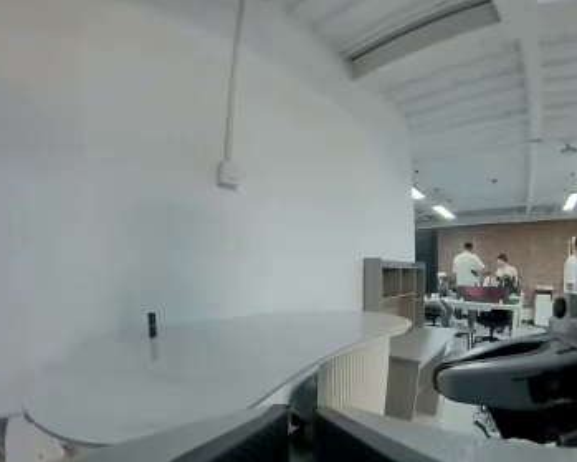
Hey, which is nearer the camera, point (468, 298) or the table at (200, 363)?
The table at (200, 363)
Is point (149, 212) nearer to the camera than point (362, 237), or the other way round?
Point (149, 212)
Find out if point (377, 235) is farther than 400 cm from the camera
No
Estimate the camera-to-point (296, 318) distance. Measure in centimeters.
94 cm
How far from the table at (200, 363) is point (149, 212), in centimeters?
56 cm
